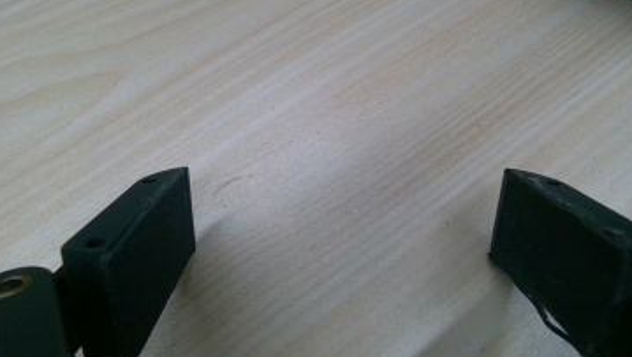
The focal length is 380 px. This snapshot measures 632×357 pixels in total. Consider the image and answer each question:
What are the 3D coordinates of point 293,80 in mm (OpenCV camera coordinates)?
(-8, -34, 130)

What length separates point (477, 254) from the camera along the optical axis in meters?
0.104

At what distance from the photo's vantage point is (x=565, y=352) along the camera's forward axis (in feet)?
0.305

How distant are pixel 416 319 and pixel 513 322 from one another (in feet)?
0.079

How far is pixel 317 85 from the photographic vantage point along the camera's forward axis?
0.423 feet

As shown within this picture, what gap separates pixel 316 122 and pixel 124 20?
0.087 metres

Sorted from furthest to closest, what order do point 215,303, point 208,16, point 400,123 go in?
point 208,16
point 400,123
point 215,303

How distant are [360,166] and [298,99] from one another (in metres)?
0.032

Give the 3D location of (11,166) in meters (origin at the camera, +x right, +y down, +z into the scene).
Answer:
(-0.094, -0.004, 0.115)

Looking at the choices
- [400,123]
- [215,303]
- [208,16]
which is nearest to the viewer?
[215,303]

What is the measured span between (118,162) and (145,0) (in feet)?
0.240

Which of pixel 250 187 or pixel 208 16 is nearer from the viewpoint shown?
pixel 250 187

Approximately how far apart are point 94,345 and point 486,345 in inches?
3.36

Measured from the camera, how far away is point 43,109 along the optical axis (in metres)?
0.124

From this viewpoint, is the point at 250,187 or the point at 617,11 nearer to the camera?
the point at 250,187

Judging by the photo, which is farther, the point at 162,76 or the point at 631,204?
the point at 162,76

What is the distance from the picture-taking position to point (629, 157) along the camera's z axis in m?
0.117

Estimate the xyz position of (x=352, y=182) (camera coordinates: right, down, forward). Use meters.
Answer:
(0.011, 0.001, 0.113)

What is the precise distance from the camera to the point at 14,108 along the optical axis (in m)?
0.125

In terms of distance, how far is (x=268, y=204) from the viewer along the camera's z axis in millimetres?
110

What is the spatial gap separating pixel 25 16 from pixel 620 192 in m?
0.215

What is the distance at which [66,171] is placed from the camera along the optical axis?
4.50 inches

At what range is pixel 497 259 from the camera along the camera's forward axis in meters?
0.101
